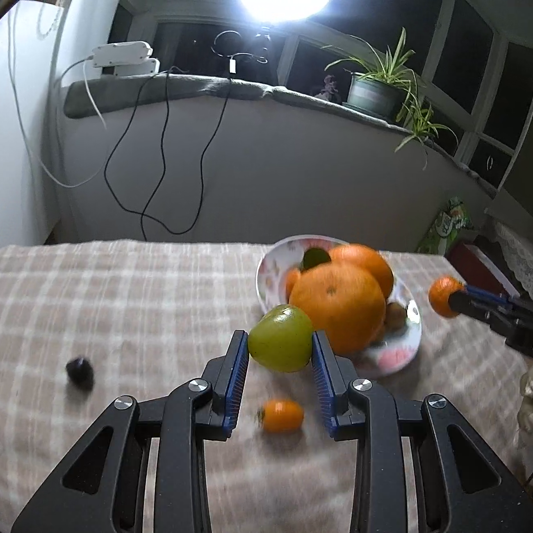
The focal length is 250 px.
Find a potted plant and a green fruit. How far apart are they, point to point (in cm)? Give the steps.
Potted plant: pixel (383, 89), depth ~ 48.1 cm
Green fruit: pixel (281, 339), depth ~ 10.9 cm
Difference in the image plane ~ 56.5 cm
Depth difference = 48.1 - 10.9 = 37.2 cm
Straight-line distance = sqrt(difference in the image plane**2 + depth difference**2) = sqrt(56.5**2 + 37.2**2) = 67.6 cm
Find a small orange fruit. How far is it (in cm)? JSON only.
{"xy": [445, 285], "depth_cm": 18.4}
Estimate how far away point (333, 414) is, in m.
0.070
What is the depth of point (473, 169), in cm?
152.3
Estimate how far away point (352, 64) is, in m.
0.497
